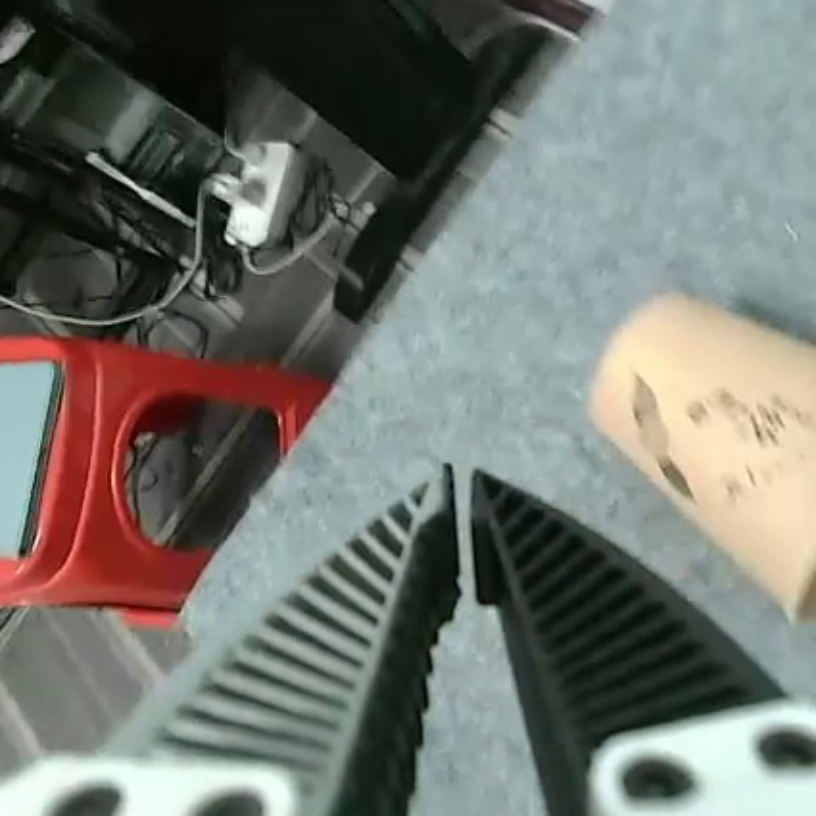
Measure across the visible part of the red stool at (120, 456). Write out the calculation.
True span ≈ 29.5 cm
Opposite edges: (101, 605), (135, 348)
Span in the image = √((135 - 101)² + (605 - 348)²) = 259 px
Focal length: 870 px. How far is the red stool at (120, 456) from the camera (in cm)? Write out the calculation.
Distance from the camera = focal length × true span / span in the image = 870 × 29.5 / 259 = 99.1 cm
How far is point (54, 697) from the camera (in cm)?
166.1
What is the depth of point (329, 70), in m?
1.252
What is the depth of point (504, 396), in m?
0.322
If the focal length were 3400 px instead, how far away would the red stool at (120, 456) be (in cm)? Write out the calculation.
Distance from the camera = focal length × true span / span in the image = 3400 × 29.5 / 259 = 387.3 cm
